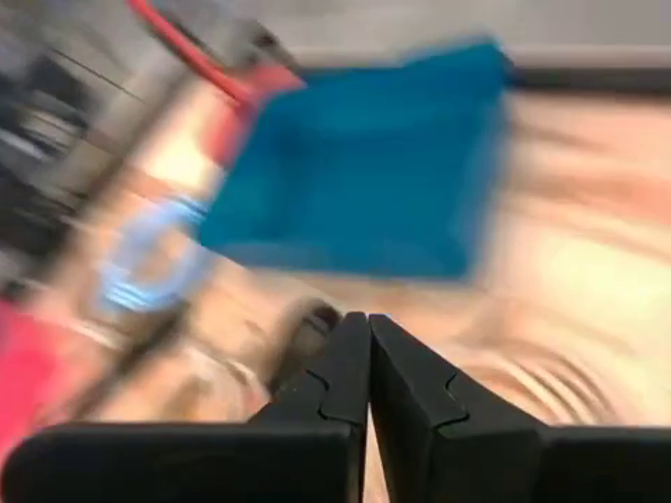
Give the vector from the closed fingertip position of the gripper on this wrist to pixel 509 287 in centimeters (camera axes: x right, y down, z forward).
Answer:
(10.8, 0.5, 19.6)

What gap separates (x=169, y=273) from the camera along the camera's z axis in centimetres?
50.7

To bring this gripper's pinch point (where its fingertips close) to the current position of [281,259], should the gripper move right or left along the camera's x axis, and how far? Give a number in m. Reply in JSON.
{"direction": "left", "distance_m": 0.055}

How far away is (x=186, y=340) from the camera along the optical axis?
437 mm

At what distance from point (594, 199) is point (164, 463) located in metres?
0.334

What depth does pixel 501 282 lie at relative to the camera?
0.309 meters

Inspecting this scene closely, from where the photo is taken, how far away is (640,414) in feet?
0.773

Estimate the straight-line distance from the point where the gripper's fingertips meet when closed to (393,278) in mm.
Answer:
248

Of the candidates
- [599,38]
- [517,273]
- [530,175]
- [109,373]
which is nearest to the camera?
[517,273]

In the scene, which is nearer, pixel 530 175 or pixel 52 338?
pixel 530 175

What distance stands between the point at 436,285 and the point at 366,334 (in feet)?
0.827

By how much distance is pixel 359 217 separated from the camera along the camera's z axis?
1.326 ft

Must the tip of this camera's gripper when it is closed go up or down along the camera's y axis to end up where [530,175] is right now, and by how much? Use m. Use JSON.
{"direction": "up", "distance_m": 0.076}

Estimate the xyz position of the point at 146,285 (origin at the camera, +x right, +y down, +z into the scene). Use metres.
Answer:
(-0.218, 0.040, 0.517)

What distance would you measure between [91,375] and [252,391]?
23.2cm

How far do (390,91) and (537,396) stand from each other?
11.53 inches

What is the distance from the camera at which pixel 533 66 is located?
37.8 cm

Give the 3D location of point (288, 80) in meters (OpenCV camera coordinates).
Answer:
(-0.055, -0.202, 0.535)

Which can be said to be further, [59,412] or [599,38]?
[59,412]

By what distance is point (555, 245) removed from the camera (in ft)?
0.996

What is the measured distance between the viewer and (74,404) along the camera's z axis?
18.55 inches

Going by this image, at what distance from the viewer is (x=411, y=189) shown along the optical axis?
389 mm

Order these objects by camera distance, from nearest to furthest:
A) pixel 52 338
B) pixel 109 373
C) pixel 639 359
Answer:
pixel 639 359 < pixel 109 373 < pixel 52 338

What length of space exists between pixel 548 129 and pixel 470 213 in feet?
0.363

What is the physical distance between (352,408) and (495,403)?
2.0cm

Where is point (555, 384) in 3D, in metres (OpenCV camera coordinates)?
(0.127, 0.077, 0.262)

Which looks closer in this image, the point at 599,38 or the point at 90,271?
the point at 599,38
